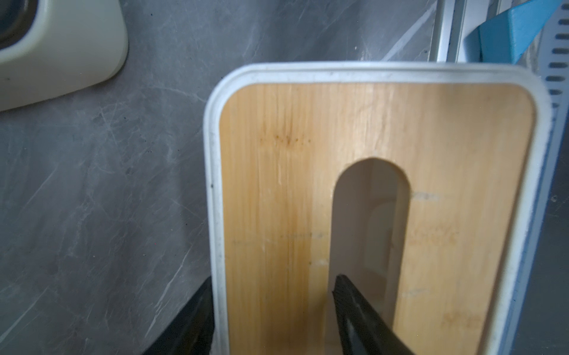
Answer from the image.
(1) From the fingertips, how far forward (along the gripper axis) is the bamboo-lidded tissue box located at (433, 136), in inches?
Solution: 0.4 in
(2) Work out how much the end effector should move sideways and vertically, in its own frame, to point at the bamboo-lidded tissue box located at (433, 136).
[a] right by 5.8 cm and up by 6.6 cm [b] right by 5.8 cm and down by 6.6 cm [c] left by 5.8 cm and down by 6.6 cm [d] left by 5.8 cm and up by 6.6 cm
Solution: [a] right by 5.8 cm and up by 6.6 cm
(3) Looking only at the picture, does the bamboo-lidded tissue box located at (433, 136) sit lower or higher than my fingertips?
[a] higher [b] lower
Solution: [a] higher
